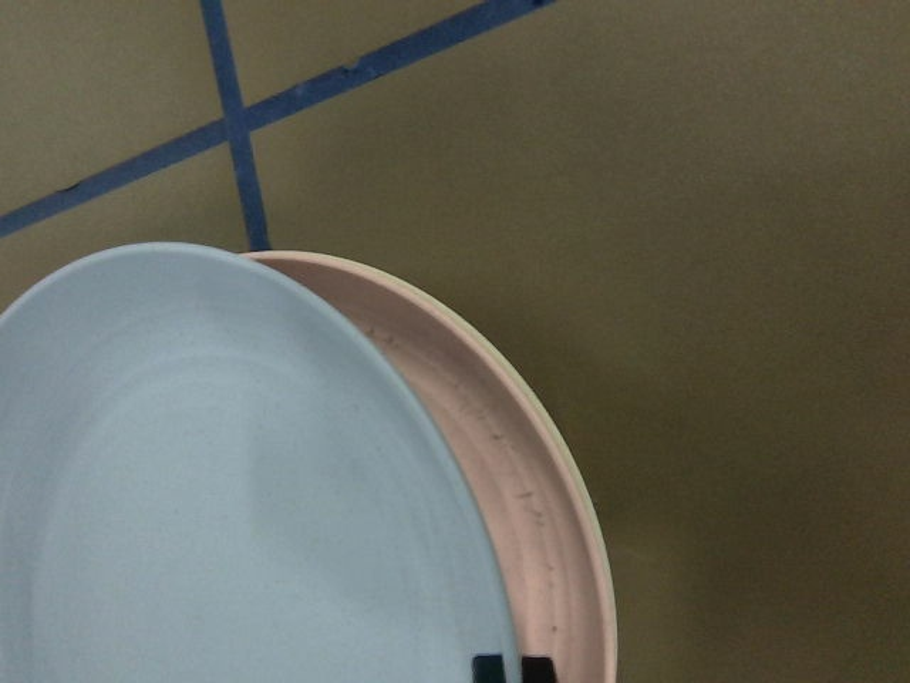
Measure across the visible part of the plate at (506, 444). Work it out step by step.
Physical size ≈ 13.3 cm
Opposite edges: (346, 260), (616, 652)
Size in the image = sqrt((616 - 346)^2 + (652 - 260)^2) = 476 px
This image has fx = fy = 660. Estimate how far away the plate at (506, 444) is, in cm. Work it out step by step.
Depth = focal length * physical size / size in the image = 660 * 13.3 / 476 = 18.4 cm
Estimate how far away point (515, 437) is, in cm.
19.4
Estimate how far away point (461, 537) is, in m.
0.167
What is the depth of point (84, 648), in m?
0.216
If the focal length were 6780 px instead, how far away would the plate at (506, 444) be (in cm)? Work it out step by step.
Depth = focal length * physical size / size in the image = 6780 * 13.3 / 476 = 189.4 cm
